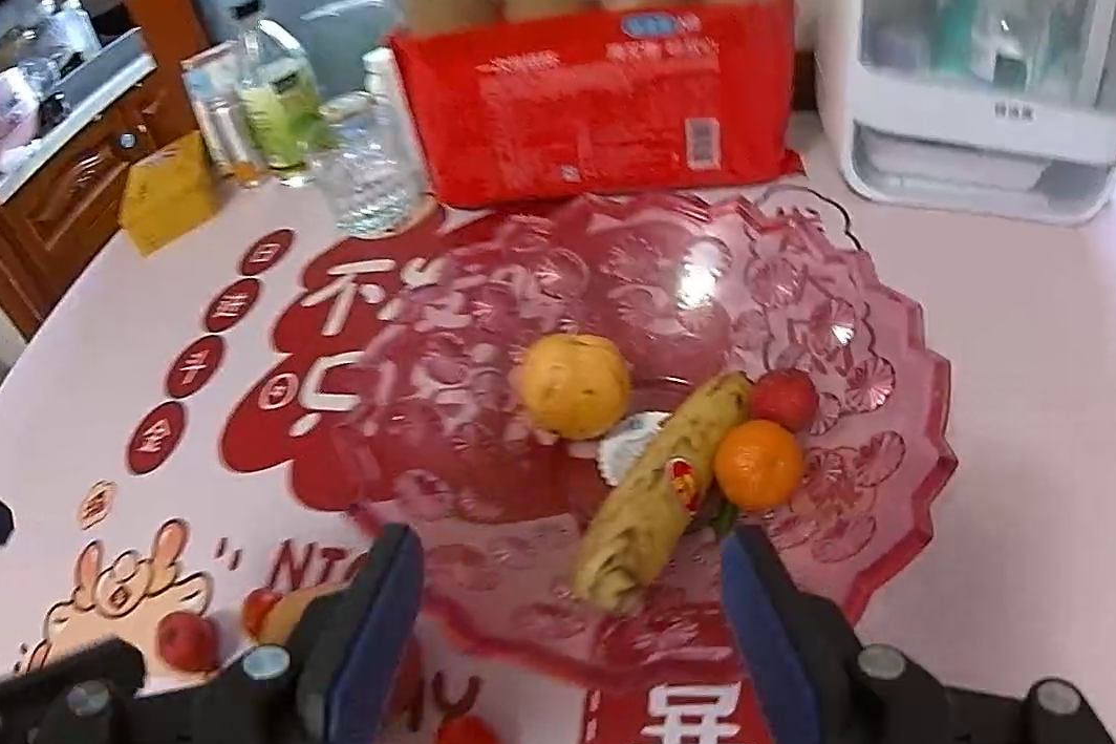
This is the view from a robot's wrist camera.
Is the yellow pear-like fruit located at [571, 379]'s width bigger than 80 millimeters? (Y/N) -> N
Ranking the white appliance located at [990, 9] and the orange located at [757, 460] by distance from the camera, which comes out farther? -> The white appliance is the more distant one.
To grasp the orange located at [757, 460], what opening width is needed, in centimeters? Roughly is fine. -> 4 centimeters
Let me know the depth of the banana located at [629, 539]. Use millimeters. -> Looks like 239 millimeters.
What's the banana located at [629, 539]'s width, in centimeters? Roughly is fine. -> My estimate is 3 centimeters.
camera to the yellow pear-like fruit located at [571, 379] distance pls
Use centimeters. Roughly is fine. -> I'd estimate 30 centimeters.
